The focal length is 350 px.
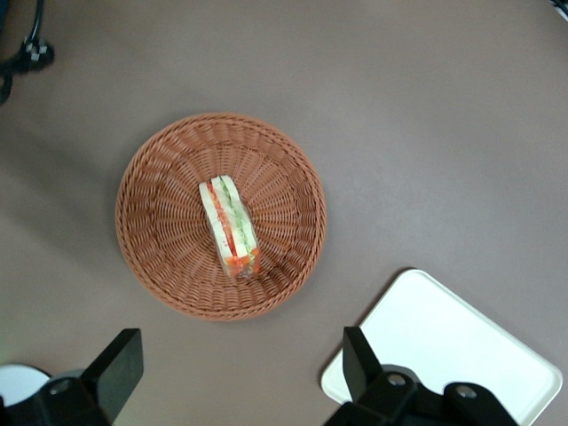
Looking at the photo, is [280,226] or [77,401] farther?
[280,226]

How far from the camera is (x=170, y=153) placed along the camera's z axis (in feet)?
1.609

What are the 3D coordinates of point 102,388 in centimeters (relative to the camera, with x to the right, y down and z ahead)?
(-6.1, 5.7, 11.3)

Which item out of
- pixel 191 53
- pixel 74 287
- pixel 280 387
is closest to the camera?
pixel 191 53

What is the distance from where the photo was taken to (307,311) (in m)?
0.567

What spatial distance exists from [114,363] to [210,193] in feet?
1.233

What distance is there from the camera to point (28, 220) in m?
0.517

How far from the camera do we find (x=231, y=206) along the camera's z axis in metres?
0.464

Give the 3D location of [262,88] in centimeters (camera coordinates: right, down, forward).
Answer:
(-3.6, -19.3, 51.3)

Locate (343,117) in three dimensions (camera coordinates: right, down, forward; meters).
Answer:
(0.088, -0.153, 0.527)

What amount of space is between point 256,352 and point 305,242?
0.210 metres

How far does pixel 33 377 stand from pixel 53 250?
8.08 inches

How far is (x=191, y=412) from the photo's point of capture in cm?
57.7

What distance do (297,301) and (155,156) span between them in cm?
31.1

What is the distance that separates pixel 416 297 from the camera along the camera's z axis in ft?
1.878

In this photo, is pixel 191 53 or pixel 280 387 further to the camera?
pixel 280 387

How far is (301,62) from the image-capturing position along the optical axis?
20.14 inches

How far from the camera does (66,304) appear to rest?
53.8 cm

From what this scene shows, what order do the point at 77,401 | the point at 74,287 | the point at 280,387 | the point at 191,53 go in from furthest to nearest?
the point at 280,387 → the point at 74,287 → the point at 191,53 → the point at 77,401

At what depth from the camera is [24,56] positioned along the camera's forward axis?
1.566ft

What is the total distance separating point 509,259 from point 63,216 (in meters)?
0.723

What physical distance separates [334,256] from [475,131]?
0.981 ft
